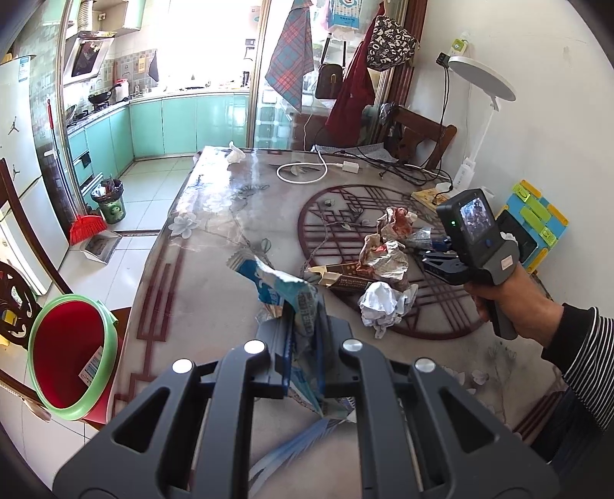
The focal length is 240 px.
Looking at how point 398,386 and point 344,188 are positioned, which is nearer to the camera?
point 398,386

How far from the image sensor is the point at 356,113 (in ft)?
3.362

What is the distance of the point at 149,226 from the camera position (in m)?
1.412

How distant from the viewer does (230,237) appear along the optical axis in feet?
1.196

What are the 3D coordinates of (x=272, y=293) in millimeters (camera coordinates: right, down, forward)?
(-15, 23, 100)

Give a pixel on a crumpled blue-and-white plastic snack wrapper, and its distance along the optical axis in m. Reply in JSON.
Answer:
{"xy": [292, 292], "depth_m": 0.091}

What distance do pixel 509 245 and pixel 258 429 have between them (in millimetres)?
369

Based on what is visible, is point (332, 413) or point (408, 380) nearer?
point (408, 380)

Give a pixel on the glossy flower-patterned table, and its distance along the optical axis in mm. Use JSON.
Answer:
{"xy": [200, 246], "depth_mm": 337}

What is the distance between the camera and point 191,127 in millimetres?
2147

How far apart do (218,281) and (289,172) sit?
1.203ft

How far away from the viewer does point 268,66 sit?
854 mm

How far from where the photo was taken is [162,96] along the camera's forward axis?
1.817m

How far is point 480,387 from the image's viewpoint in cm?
20.7

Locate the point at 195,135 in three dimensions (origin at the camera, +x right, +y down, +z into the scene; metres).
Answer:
(-1.215, -1.166, 2.221)

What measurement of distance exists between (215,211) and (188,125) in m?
2.370

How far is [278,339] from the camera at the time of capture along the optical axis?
0.267 ft

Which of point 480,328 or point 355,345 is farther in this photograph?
point 480,328

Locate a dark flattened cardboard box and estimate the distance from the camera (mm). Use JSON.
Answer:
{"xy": [342, 280], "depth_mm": 284}

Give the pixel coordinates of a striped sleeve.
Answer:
(580, 346)

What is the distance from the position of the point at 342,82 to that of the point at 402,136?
389mm
